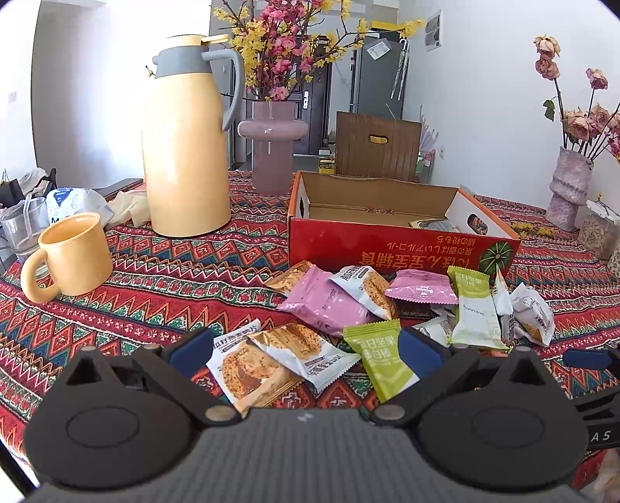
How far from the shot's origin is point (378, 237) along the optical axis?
0.326 m

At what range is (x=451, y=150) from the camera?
1.661m

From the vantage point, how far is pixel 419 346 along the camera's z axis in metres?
0.113

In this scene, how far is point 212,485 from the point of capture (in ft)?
0.118

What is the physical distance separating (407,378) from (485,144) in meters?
1.550

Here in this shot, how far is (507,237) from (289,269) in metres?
0.318

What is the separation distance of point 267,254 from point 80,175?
378.3cm

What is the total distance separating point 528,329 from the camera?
0.240 meters

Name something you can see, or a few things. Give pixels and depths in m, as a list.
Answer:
- green bar packet (382, 356): 0.217 m
- red box (388, 242): 0.329 m
- snack packets (329, 306): 0.258 m
- biscuit packet (298, 348): 0.223 m
- patterned counter (163, 279): 0.319 m

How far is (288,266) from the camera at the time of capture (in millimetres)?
367

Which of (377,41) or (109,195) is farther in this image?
(377,41)

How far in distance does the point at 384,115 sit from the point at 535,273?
114.33 inches

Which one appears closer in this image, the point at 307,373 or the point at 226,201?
the point at 307,373

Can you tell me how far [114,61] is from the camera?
2.023 meters

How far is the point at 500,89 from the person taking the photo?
1.022 meters

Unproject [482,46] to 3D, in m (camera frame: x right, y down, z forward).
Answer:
(0.997, -1.202, 1.073)

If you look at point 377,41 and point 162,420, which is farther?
point 377,41

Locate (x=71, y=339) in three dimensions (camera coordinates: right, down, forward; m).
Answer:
(-0.242, 0.084, 0.216)
